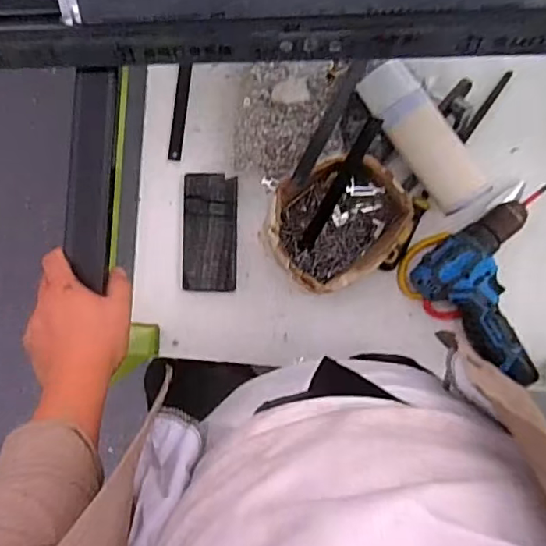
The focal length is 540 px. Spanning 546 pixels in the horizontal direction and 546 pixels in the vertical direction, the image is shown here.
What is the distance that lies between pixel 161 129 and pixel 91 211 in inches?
10.90

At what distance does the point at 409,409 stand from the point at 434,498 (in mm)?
107

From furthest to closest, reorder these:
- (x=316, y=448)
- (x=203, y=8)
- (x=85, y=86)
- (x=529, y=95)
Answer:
(x=529, y=95) > (x=85, y=86) > (x=203, y=8) > (x=316, y=448)

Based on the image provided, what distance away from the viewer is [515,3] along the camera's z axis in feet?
1.435

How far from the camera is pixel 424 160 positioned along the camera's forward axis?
69.0 cm

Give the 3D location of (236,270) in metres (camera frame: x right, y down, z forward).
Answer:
(-0.054, -0.006, 0.765)

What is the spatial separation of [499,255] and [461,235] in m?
0.077

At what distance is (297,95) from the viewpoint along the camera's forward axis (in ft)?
2.300

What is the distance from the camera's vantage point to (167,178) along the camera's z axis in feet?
2.483

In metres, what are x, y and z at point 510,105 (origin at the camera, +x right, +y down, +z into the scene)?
(0.307, -0.221, 0.729)

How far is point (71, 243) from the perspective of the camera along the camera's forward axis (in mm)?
517

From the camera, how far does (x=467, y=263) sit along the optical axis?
0.697m

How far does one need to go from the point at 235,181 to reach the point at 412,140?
0.239m

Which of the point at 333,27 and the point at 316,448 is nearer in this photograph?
the point at 316,448

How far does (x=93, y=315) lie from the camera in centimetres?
49.3

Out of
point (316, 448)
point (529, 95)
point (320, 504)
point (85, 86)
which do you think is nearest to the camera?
point (320, 504)

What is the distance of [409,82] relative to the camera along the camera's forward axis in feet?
2.175

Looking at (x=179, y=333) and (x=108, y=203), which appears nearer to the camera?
(x=108, y=203)

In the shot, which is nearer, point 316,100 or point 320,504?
point 320,504

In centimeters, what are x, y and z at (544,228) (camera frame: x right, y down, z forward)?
(34.1, -6.1, 72.9)

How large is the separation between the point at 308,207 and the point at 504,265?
265 mm

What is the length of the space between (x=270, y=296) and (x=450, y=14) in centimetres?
42.7

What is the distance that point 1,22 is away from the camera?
0.462 metres
